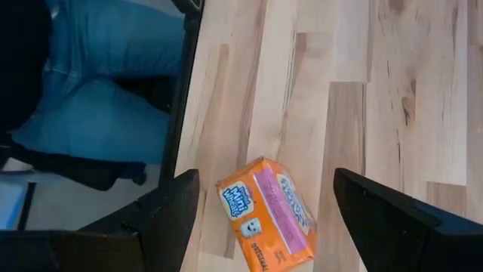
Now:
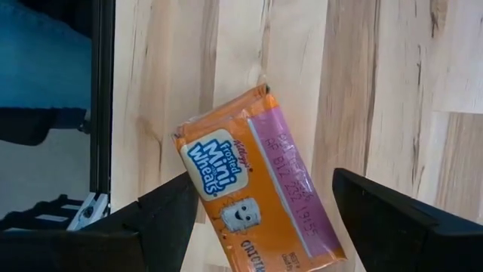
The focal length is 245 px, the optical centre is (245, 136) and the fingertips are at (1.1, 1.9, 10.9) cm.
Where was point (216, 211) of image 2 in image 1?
[238, 226]
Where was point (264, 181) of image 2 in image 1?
[262, 208]
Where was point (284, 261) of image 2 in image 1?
[276, 256]
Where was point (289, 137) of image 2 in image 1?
[276, 184]
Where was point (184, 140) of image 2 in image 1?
[221, 187]
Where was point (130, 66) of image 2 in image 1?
[192, 135]
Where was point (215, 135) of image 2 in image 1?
[236, 184]
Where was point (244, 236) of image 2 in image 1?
[253, 240]
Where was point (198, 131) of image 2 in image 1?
[228, 182]
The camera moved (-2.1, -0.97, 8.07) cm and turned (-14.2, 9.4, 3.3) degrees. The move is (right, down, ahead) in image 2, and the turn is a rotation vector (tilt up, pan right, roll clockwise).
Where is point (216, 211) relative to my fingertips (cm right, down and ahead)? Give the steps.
Match in image 1: (238, 226)
Lens distortion: small
With the camera's turn undone = (238, 226) rotated by (14.2, -9.4, -3.3) degrees = (202, 164)
Shift in y = 164 − 211 = -47 px
Pixels from centre = 164 − 136 = 28 px
Depth = (focal length × move down − pixels from centre × move ahead) / shift = (245 × (-0.97) − 28 × 8.07) / (-47) = (-237.65 − 225.96) / (-47) = -463.61 / (-47) = 9.9 cm
Right of the camera = (x − centre x) × depth / focal length = (216 − 245) × 9.9 / 245 = -1.2 cm
Down from the camera = (y − centre y) × depth / focal length = (211 − 136) × 9.9 / 245 = 3.0 cm
Offset = (right, down, depth) − fingertips = (-1.2, 3.0, 9.9) − (1.1, 1.9, 10.9) = (-2.3, 1.1, -1.0) cm
Between the fingers? maybe
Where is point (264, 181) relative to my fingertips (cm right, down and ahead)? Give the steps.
Match in image 1: (262, 208)
Lens distortion: small
With the camera's turn undone = (262, 208) rotated by (14.2, -9.4, -3.3) degrees = (224, 145)
Shift in x = 224 − 264 = -40 px
Pixels from centre = 224 − 245 = -21 px
Depth = (focal length × move right − pixels from centre × move ahead) / shift = (245 × (-2.1) − (-21) × 8.07) / (-40) = (-514.5 − (-169.47)) / (-40) = -345.03 / (-40) = 8.6 cm
Right of the camera = (x − centre x) × depth / focal length = (264 − 245) × 8.6 / 245 = 0.7 cm
Down from the camera = (y − centre y) × depth / focal length = (181 − 136) × 8.6 / 245 = 1.6 cm
Offset = (right, down, depth) − fingertips = (0.7, 1.6, 8.6) − (1.1, 1.9, 10.9) = (-0.4, -0.3, -2.3) cm
Between the fingers? maybe
